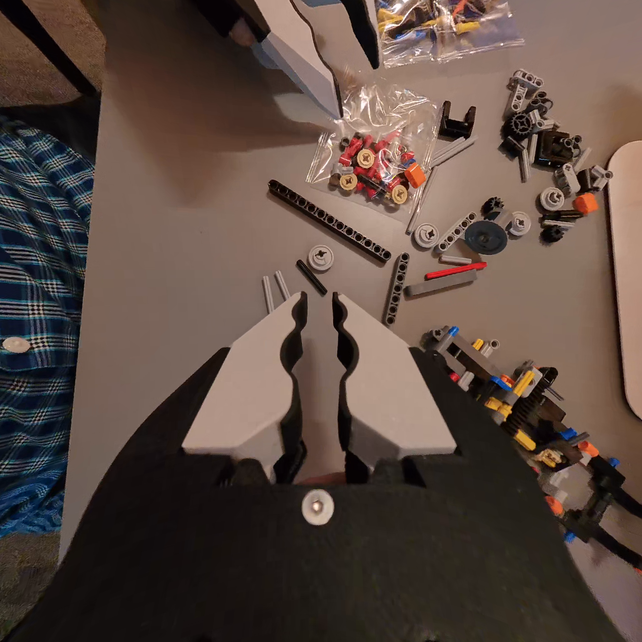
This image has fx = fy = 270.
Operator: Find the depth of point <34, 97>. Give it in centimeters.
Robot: Point <34, 97> sits about 92.6 cm away.
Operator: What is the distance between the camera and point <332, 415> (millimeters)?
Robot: It's 197 mm away.
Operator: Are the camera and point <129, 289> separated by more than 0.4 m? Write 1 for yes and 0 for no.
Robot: 0
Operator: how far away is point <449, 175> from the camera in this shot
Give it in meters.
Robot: It's roughly 0.211 m from the lens.
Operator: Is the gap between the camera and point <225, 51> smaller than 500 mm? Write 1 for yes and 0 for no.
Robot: 1
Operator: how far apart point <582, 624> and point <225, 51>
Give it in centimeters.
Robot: It comes to 31.9 cm.
